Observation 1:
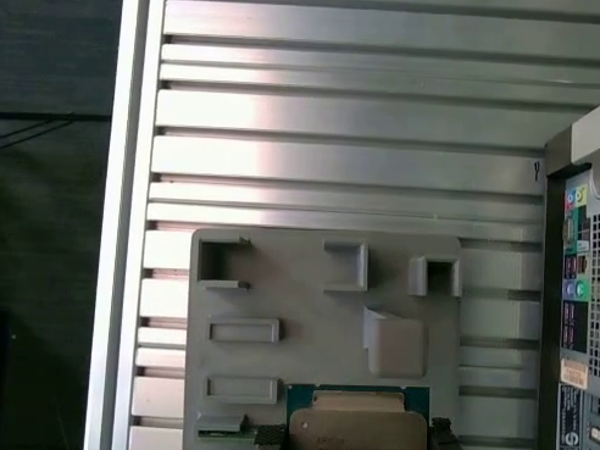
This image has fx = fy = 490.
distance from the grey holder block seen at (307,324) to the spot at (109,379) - 17.0 cm
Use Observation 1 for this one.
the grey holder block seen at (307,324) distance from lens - 38.4 cm
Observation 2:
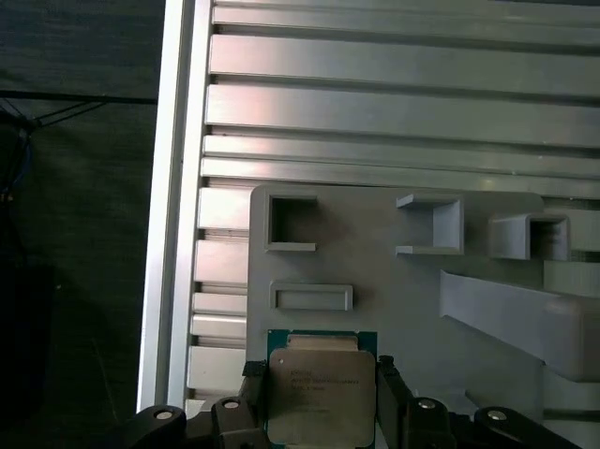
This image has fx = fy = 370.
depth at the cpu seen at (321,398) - 14.7 cm
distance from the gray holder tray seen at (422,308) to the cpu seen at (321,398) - 14.9 cm
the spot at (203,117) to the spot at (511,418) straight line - 26.5 cm
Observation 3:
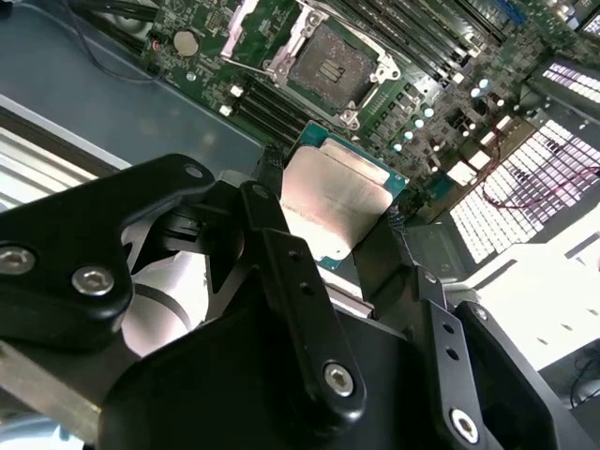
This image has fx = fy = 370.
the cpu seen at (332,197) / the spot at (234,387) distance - 9.0 cm
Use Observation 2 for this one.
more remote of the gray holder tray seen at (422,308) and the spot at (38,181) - the spot at (38,181)
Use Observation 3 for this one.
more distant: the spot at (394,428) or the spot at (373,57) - the spot at (373,57)
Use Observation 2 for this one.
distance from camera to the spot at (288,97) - 28.5 cm
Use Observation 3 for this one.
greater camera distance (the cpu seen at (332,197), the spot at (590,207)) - the spot at (590,207)
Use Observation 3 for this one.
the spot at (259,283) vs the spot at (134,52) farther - the spot at (134,52)
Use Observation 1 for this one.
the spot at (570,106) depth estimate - 39.9 cm
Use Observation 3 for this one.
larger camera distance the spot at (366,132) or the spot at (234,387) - the spot at (366,132)
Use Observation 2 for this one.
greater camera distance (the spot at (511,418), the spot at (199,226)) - the spot at (199,226)
